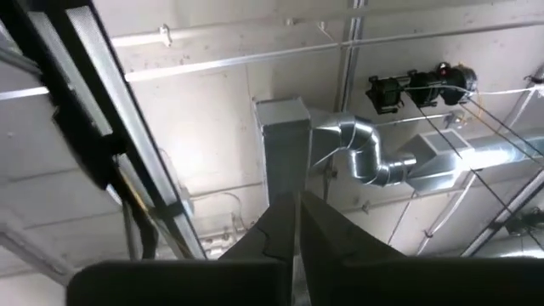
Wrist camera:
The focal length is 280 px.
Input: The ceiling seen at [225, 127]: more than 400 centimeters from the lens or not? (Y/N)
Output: N
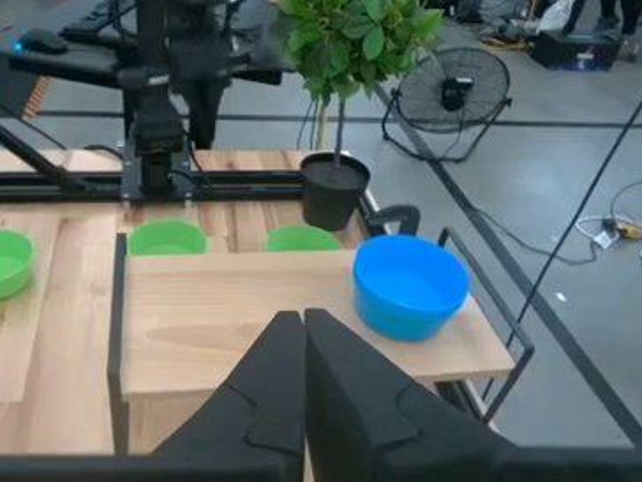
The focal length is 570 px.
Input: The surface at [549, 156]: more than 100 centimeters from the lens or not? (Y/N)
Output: Y
